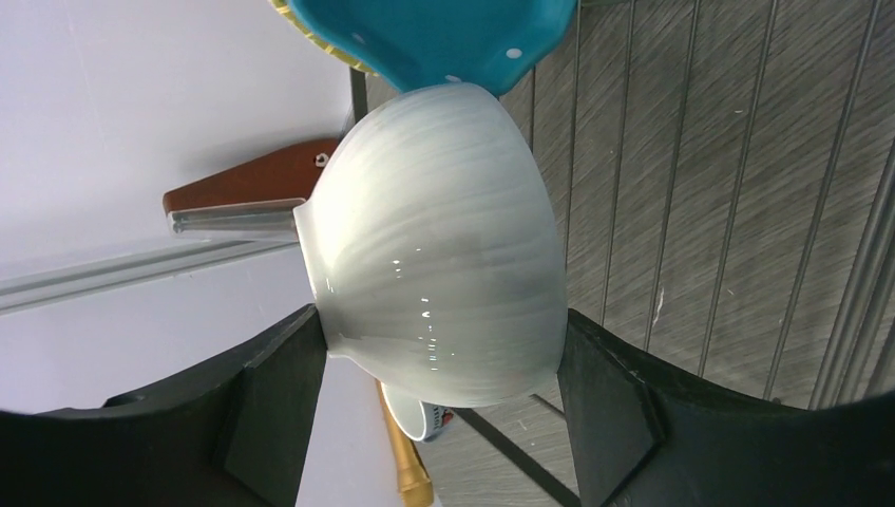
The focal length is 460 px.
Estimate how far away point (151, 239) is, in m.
0.595
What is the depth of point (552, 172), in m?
0.301
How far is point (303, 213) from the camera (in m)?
0.135
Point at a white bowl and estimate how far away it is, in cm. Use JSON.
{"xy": [430, 240], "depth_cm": 11.6}
